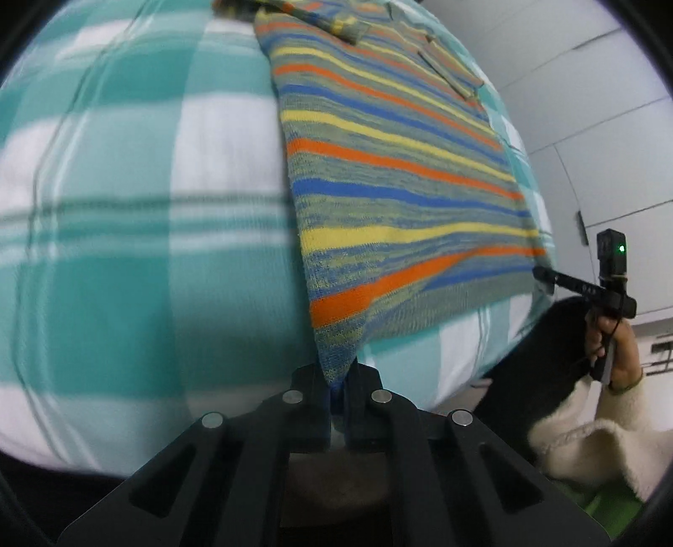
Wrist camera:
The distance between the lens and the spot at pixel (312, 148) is 13.9 centimetres.
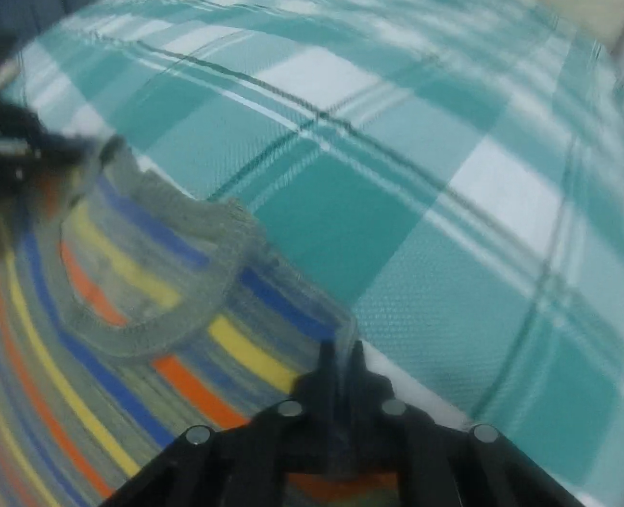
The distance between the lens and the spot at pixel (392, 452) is 6.4 centimetres.
